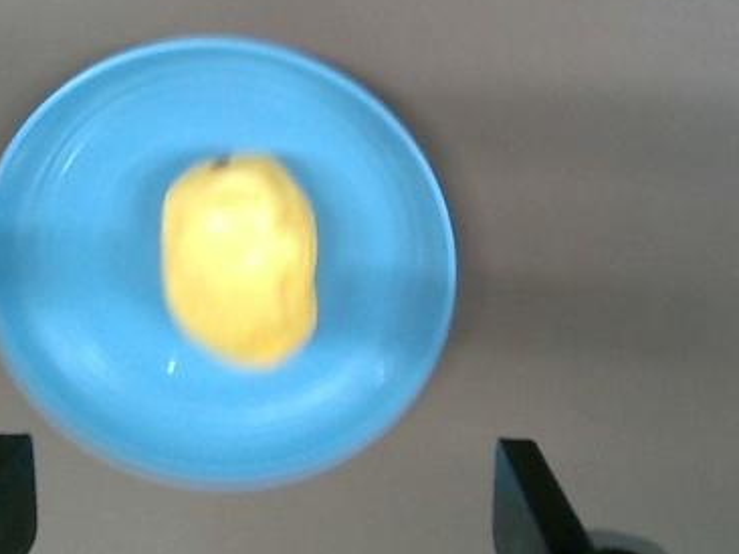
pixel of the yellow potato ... column 239, row 259
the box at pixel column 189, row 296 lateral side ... Not in frame.
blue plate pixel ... column 57, row 330
